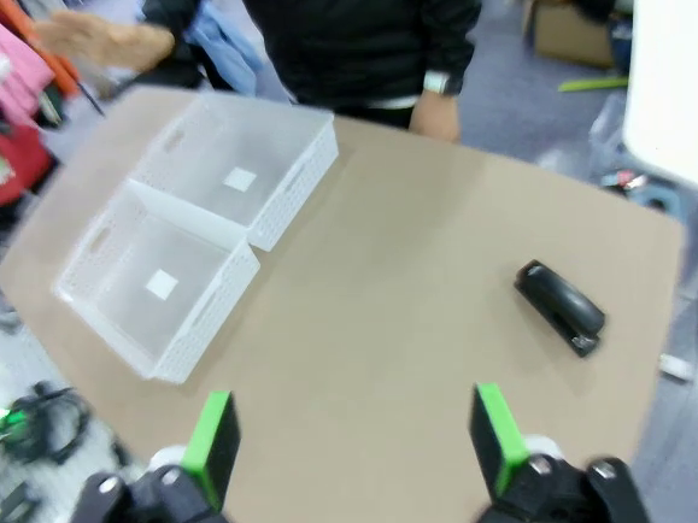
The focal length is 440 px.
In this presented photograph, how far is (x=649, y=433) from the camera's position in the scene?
1.081 metres

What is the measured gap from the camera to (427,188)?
0.587 meters

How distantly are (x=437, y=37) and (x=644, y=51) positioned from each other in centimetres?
46.0

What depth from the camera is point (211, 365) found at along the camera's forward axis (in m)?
0.535

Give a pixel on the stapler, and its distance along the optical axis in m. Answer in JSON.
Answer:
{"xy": [558, 305], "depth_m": 0.420}

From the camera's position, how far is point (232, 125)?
741 mm

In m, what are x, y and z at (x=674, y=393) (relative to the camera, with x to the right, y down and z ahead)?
(1.069, 0.424, 1.108)

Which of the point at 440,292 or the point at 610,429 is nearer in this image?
the point at 610,429

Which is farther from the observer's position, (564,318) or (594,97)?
(594,97)

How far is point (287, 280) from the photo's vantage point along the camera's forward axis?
570 mm

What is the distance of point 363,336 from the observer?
0.506 meters

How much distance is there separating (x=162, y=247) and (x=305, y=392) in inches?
13.54

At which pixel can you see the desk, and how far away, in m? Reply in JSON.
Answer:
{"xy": [371, 315], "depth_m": 0.517}

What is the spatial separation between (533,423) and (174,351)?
0.412 metres

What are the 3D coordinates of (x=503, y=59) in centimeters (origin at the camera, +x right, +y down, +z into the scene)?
(81.7, -107.6, 206.5)

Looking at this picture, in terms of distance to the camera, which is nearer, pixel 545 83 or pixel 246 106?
pixel 246 106

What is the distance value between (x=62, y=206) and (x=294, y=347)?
66.8 cm

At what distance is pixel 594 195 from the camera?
51.9 centimetres

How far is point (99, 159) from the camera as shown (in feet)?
2.790
